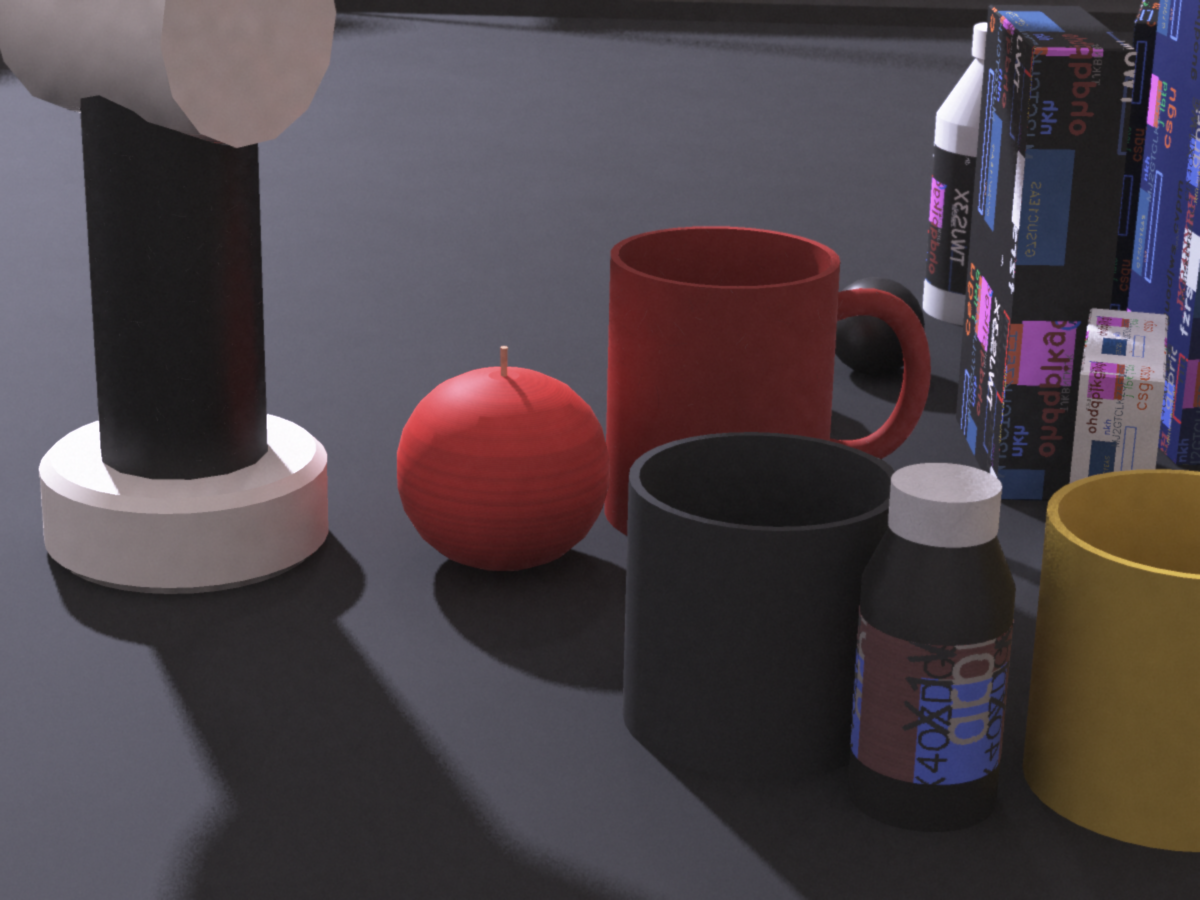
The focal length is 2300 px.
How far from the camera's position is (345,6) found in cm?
186.0

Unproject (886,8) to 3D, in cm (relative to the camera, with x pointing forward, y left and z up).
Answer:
(184.8, -23.0, 35.5)

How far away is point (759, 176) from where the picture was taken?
53.65 inches

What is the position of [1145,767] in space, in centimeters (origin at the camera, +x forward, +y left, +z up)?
(62.9, -14.9, -8.7)

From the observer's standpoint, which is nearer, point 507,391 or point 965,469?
point 965,469

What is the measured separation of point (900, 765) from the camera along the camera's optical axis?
2.089 ft

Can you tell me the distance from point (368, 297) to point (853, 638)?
19.87 inches

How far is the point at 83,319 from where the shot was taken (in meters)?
1.07

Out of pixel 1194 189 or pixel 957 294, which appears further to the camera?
pixel 957 294

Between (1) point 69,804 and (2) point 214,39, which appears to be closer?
(1) point 69,804

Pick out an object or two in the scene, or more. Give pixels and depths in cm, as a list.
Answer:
- box (1040, 235): 84.3 cm
- bottle (933, 654): 62.3 cm

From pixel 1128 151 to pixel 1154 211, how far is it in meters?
0.05

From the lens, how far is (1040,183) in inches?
32.90

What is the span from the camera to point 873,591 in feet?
2.07

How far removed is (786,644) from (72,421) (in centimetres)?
39.9

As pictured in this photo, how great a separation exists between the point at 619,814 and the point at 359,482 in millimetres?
271

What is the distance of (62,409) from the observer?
0.95m

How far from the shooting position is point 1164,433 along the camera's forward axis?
92.9cm
